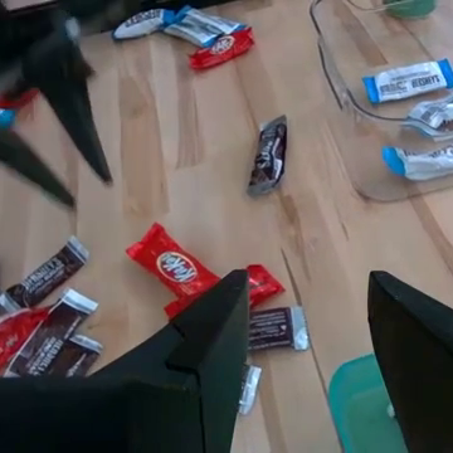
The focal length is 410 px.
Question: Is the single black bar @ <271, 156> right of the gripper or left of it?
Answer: left

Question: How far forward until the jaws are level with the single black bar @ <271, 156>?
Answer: 27.9 cm

